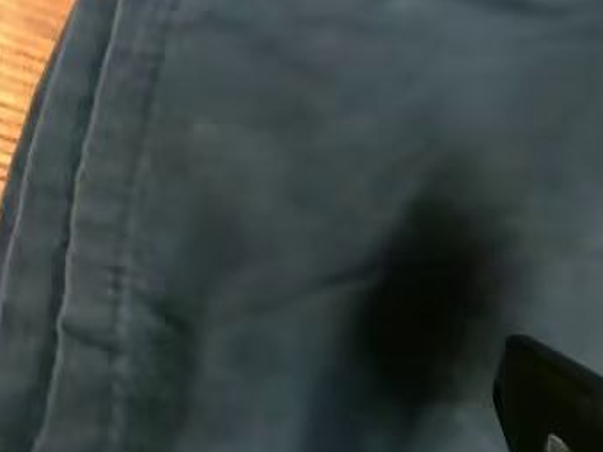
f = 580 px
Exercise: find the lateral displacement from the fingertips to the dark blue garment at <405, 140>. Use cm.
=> Roughly 4.4 cm to the right.
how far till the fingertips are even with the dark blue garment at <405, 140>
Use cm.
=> About 5.4 cm along the axis.
